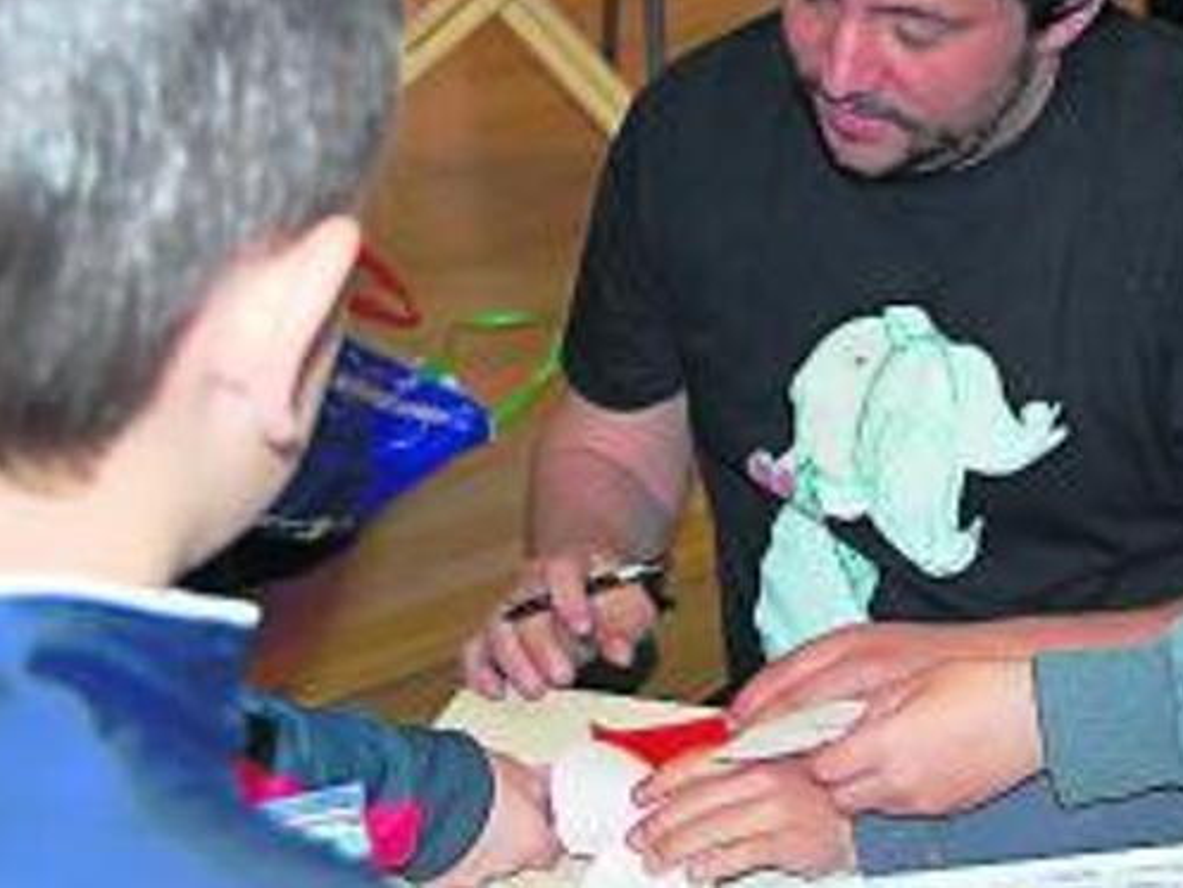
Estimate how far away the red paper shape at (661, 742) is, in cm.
141.6
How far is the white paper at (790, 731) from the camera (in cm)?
142.4
